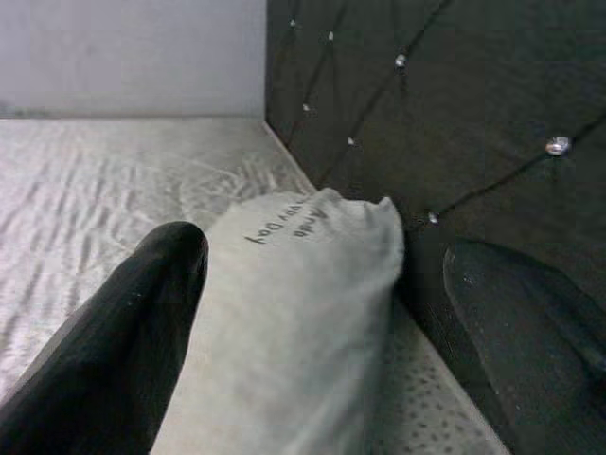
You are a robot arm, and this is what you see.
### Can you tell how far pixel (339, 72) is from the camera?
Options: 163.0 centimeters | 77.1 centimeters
77.1 centimeters

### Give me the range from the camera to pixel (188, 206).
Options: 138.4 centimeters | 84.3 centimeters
84.3 centimeters

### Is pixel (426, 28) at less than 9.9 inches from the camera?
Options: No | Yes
No

